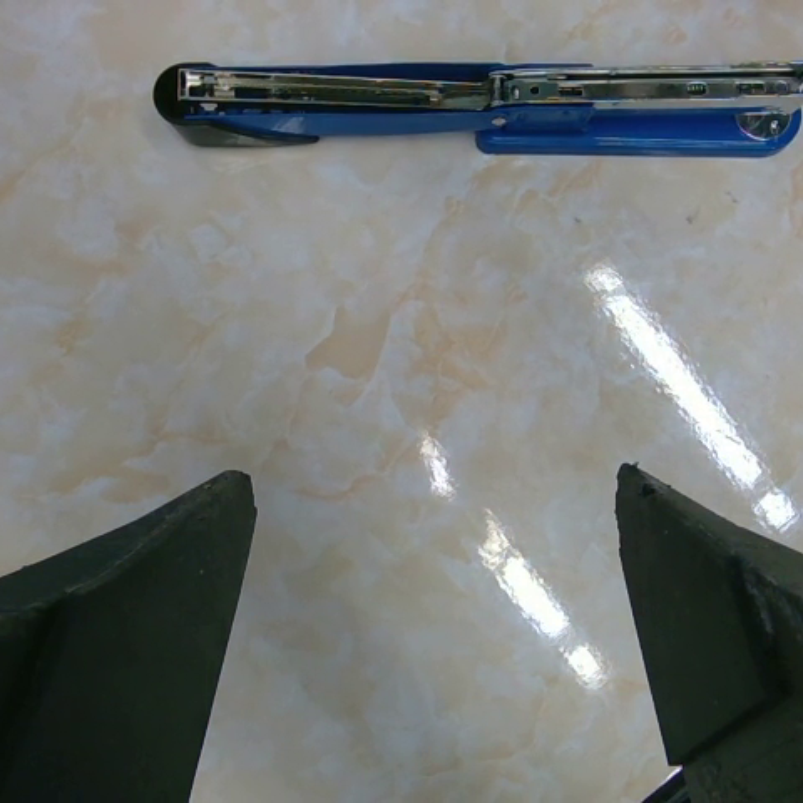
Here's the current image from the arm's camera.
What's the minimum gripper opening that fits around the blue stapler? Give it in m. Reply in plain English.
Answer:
About 0.035 m.
